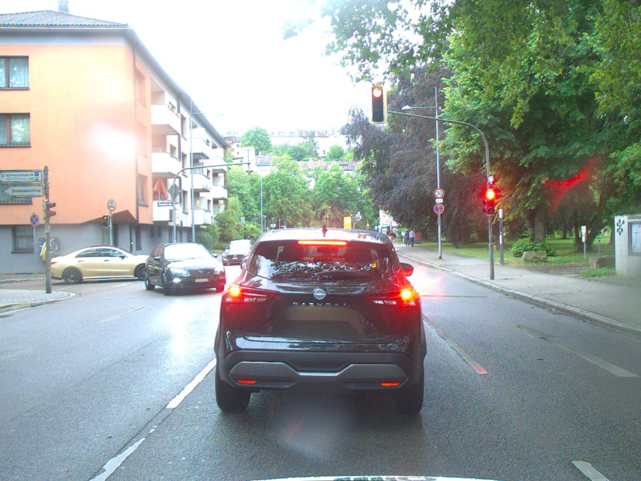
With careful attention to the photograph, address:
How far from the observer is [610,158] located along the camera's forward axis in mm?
31202

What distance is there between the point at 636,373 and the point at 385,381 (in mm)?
3910

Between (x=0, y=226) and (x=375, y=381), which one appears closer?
(x=375, y=381)

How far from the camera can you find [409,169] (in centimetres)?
5562

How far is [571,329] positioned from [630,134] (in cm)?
2162

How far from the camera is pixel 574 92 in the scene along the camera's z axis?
3017 centimetres

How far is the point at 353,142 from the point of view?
64586 millimetres

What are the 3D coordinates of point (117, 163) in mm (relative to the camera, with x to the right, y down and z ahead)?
(-10443, -3781, 33855)

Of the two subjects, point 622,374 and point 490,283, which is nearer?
point 622,374

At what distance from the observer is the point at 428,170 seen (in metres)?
43.9

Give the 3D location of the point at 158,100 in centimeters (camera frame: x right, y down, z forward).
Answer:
(-1081, -888, 4369)

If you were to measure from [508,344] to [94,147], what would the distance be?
28939 mm

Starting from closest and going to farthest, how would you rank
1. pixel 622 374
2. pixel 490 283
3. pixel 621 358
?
1. pixel 622 374
2. pixel 621 358
3. pixel 490 283

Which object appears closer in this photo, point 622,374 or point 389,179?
point 622,374

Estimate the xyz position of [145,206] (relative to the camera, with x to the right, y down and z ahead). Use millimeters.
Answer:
(-9959, -1858, 37369)

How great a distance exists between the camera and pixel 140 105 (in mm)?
36736

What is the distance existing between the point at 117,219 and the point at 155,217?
490 centimetres

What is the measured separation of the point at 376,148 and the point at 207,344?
55628mm

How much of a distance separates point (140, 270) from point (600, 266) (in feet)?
58.1

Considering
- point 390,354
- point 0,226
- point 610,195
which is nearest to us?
point 390,354

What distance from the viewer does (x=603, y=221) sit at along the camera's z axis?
3599cm

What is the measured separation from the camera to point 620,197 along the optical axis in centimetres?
3090

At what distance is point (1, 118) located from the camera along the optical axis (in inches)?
1346
